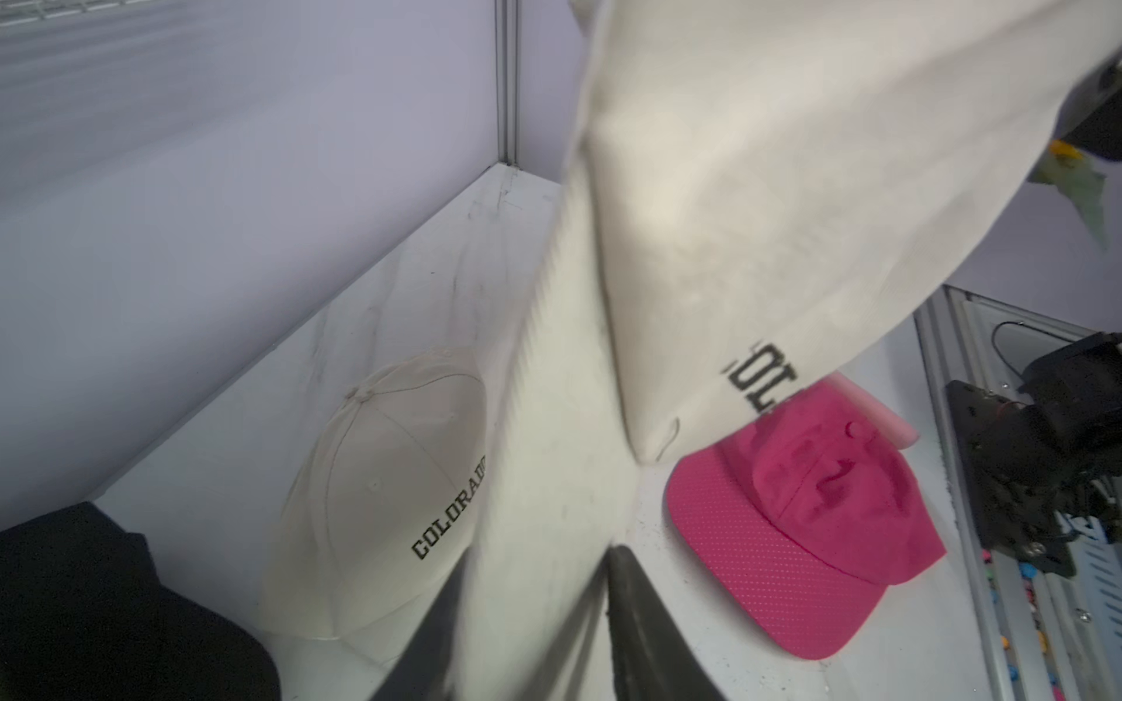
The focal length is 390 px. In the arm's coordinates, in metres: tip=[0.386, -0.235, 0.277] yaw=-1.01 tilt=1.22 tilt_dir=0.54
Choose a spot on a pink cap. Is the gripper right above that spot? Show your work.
Pink cap: at (838, 522)
Spot straight below the gripper: (552, 568)
Gap right in the picture ~ 0.250 m
Gap up in the picture ~ 0.091 m
Picture right, in the arm's axes = (cos(yaw), sin(yaw)) = (cos(-1.01), sin(-1.01)) = (0.532, -0.847)
Picture up, in the arm's axes = (-sin(yaw), cos(yaw)) = (0.847, 0.532)
Move = gap right * picture right + gap up * picture up = 0.250 * (0.532, -0.847) + 0.091 * (0.847, 0.532) = (0.210, -0.163) m
New position = tip + move = (0.386, -0.235) + (0.210, -0.163) = (0.596, -0.398) m
Distance to move = sqrt(0.210**2 + (-0.163)**2) = 0.266 m
Lined up (within 0.02 m)? 0.266 >= 0.02, so no
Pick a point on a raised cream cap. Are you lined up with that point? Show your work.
Raised cream cap: at (788, 182)
Spot straight below the gripper: (552, 568)
Gap right in the picture ~ 0.039 m
Gap up in the picture ~ 0.040 m
Picture right, in the arm's axes = (cos(yaw), sin(yaw)) = (cos(-1.01), sin(-1.01)) = (0.532, -0.847)
Picture up, in the arm's axes = (-sin(yaw), cos(yaw)) = (0.847, 0.532)
Move = gap right * picture right + gap up * picture up = 0.039 * (0.532, -0.847) + 0.040 * (0.847, 0.532) = (0.055, -0.012) m
New position = tip + move = (0.386, -0.235) + (0.055, -0.012) = (0.441, -0.247) m
Distance to move = sqrt(0.055**2 + (-0.012)**2) = 0.056 m
Lined up (within 0.02 m)? 0.056 >= 0.02, so no
